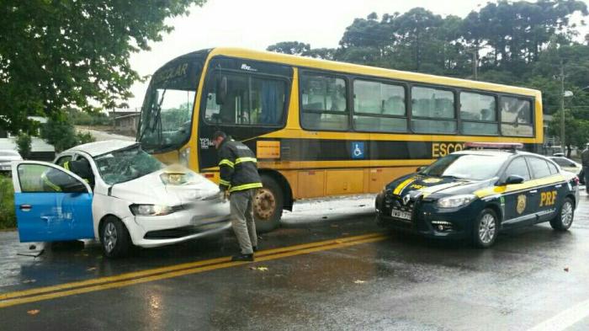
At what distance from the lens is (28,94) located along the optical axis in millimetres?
11625

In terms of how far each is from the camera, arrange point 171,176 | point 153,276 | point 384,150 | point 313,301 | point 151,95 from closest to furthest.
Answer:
point 313,301, point 153,276, point 171,176, point 151,95, point 384,150

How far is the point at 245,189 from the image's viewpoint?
7.03 m

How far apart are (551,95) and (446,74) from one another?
14.6 meters

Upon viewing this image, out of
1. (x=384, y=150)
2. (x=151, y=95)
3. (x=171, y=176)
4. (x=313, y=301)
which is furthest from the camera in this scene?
(x=384, y=150)

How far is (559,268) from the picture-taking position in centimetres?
673

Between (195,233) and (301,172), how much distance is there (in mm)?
3295

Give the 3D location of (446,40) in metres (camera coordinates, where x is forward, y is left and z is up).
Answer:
(75.25, -22.07, 18.10)

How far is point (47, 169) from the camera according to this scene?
24.1 ft

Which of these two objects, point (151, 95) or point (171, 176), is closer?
point (171, 176)

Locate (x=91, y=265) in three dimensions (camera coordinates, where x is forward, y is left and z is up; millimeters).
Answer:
(6715, 2635, -1298)

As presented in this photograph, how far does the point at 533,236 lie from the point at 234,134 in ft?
18.4

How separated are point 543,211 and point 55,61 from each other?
1046 centimetres

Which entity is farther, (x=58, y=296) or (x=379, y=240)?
(x=379, y=240)

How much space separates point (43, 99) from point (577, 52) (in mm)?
65699

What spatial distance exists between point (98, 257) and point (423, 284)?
4418mm

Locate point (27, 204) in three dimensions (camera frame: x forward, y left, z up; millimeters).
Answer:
(7082, 3654, -529)

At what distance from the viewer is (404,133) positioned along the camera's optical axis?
1188 centimetres

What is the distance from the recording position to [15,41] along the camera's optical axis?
10.9m

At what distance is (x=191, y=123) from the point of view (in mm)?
8602

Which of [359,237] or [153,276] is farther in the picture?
[359,237]

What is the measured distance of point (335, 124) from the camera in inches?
415

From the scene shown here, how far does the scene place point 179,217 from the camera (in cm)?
691
